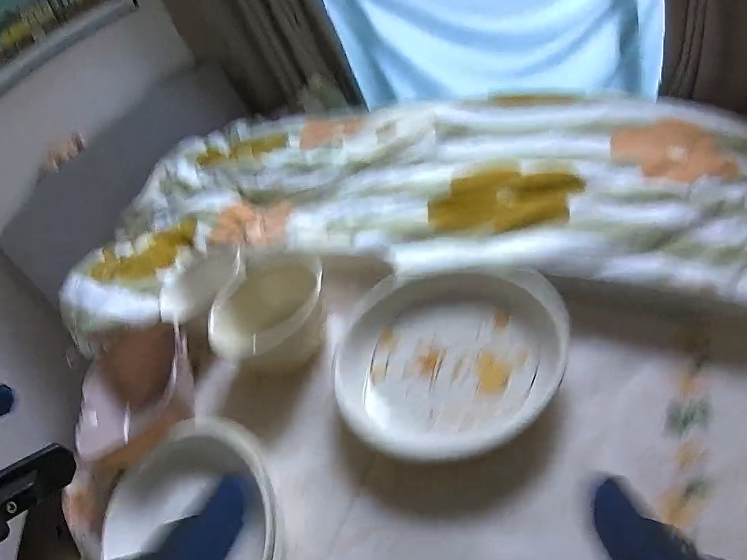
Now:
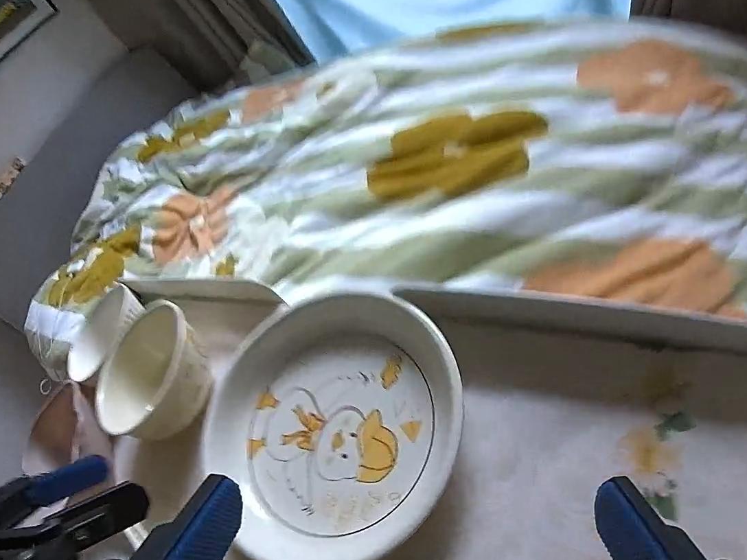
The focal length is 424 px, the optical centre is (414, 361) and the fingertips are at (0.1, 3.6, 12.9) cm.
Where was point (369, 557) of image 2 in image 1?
[491, 446]
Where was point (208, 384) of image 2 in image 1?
[325, 328]
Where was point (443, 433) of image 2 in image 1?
[547, 360]
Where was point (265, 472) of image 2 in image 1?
[389, 391]
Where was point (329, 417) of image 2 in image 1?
[450, 351]
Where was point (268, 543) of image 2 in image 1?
[397, 438]
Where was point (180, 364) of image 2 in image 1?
[315, 306]
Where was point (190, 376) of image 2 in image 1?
[318, 317]
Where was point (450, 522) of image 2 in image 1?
[550, 426]
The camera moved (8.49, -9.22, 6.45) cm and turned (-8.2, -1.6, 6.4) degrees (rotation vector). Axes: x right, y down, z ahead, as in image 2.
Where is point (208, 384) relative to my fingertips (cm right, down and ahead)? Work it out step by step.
In image 1: (325, 328)
Lens distortion: too large to triangulate
Estimated depth: about 30.3 cm
Right of the camera: about -16.2 cm
Down from the camera: about 1.8 cm
From the fingertips = (right, down, depth) - fingertips = (-16.2, 1.8, 30.3) - (0.1, 3.6, 12.9) = (-16.3, -1.8, 17.4) cm
If I closed now, would that point be between the fingertips? no
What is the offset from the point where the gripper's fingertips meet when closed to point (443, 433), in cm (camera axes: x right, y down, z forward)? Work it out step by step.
In image 1: (547, 360)
Lens distortion: small
Without the rotation = (547, 360) rotated by (8.2, 1.6, -6.4) degrees = (558, 283)
Disparity in y = 283 - 433 = -150 px
Pixels from centre = 283 - 361 = -78 px
Depth = (focal length * move down - pixels from centre * move ahead) / disparity = (424 * (-9.22) - (-78) * 6.45) / (-150) = (-3909.28 - (-503.1)) / (-150) = -3406.18 / (-150) = 22.7 cm
Right of the camera = (x - centre x) * depth / focal length = (443 - 414) * 22.7 / 424 = 1.6 cm
Down from the camera = (y - centre y) * depth / focal length = (433 - 361) * 22.7 / 424 = 3.9 cm
From the fingertips = (right, down, depth) - fingertips = (1.6, 3.9, 22.7) - (0.1, 3.6, 12.9) = (1.5, 0.3, 9.8) cm
If I closed now, would that point be between the fingertips? no
